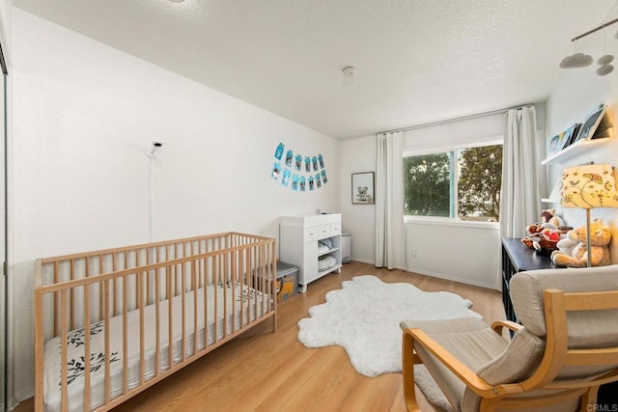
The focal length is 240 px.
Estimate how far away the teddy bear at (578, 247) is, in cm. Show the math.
Edge pixels: (550, 256), (610, 256)
Physical span ≈ 35.8 cm
Span in pixels = 610 − 550 = 60 px
Depth = focal length × physical span / span in pixels = 240 × 35.8 / 60 = 143.2 cm
